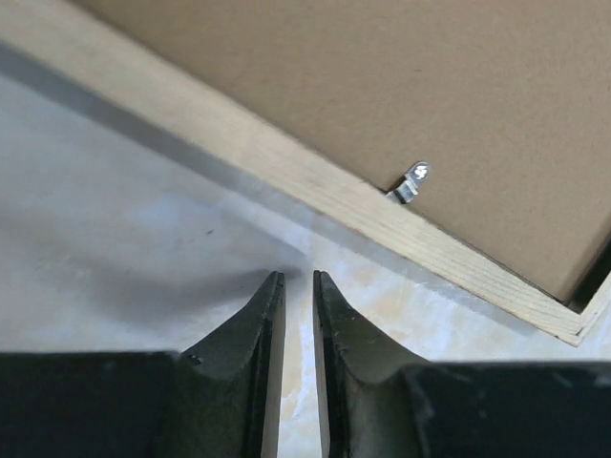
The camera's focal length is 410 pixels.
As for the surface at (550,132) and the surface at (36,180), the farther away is the surface at (550,132).
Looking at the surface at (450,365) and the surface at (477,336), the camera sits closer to the surface at (450,365).
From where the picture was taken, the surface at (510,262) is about 18 cm away.
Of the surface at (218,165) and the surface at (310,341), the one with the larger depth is the surface at (310,341).
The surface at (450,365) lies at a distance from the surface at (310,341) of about 14 cm.
